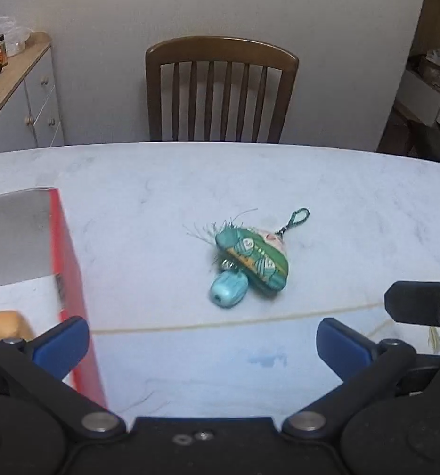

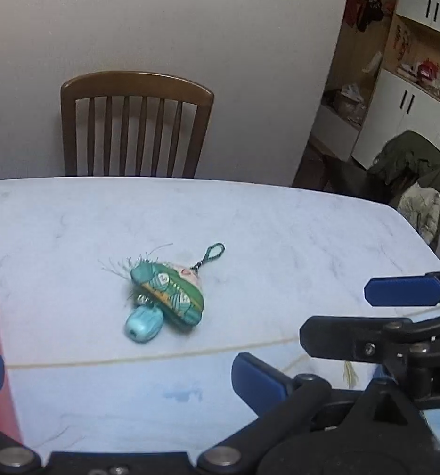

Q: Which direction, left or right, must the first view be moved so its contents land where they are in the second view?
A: Left
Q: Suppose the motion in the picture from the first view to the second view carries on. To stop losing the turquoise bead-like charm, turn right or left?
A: Left
